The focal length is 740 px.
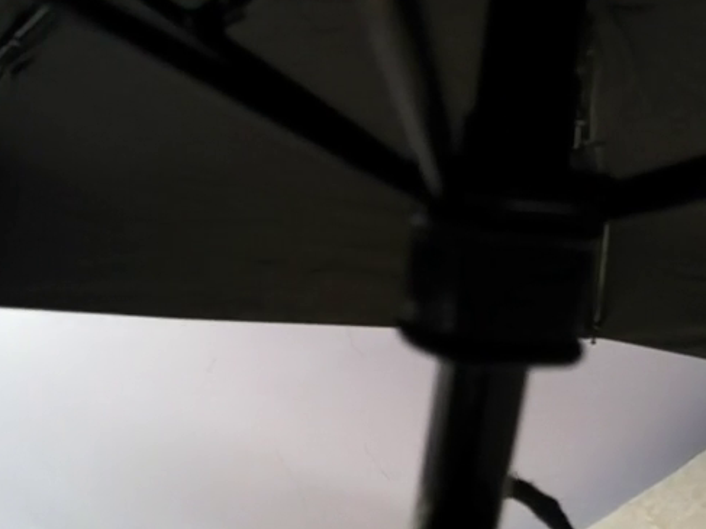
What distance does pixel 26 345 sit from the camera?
65.5cm

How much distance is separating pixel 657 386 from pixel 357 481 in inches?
13.59

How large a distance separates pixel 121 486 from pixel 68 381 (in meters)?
0.113

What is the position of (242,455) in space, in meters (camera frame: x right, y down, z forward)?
(-0.107, 0.185, 0.701)

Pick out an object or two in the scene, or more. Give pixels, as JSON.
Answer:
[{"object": "shaft", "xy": [470, 465]}]

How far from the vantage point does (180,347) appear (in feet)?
2.231

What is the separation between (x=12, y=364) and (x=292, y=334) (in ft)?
0.869

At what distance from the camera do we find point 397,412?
724 mm

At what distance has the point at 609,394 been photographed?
0.765m

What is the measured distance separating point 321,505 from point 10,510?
0.304 metres

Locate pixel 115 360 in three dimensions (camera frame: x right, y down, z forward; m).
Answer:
(-0.221, 0.089, 0.671)

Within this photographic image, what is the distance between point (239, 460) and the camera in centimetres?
70.1

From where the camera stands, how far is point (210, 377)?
68.8 cm

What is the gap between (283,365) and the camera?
0.699 m

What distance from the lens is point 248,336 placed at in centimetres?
69.0
